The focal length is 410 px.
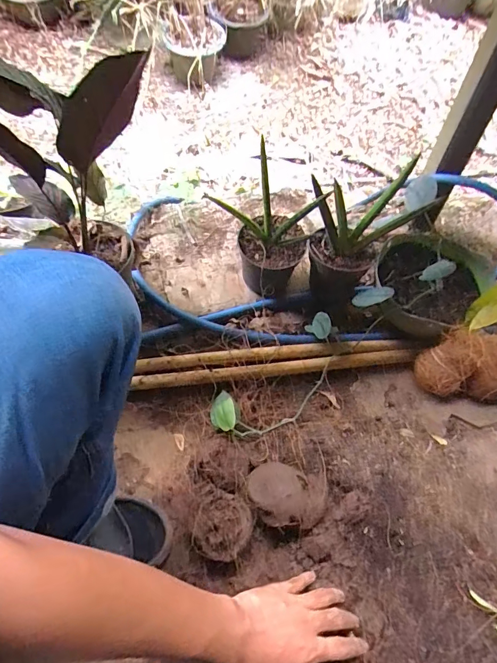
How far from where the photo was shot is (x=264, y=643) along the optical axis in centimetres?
35.8

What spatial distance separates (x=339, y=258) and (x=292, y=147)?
107.7cm

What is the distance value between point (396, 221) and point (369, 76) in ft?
5.131

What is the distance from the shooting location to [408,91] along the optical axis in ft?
6.101

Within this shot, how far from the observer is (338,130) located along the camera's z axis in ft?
5.695

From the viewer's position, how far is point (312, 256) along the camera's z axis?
734mm

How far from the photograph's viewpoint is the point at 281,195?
98.0cm

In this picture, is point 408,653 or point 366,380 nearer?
point 408,653

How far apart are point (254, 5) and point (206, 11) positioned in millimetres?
197

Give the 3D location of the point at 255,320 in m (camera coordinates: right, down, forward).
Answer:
(0.014, -0.021, 0.767)

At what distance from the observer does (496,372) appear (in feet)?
2.141

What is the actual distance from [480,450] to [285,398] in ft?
1.049

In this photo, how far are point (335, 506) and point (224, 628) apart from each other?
244 millimetres

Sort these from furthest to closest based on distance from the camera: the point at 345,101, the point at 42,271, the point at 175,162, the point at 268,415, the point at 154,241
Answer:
the point at 345,101
the point at 175,162
the point at 154,241
the point at 268,415
the point at 42,271

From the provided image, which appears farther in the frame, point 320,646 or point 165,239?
point 165,239

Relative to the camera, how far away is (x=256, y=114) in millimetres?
1756

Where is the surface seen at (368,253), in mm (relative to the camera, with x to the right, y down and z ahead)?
(219, -143, 741)

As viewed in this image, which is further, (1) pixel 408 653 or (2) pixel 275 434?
(2) pixel 275 434

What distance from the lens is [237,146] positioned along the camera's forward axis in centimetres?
162.2

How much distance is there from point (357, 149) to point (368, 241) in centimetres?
107.4

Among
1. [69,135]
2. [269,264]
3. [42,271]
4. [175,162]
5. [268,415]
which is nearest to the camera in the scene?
[42,271]

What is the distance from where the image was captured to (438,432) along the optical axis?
0.659m

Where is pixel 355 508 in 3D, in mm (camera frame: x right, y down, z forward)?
(138, 228, 522)
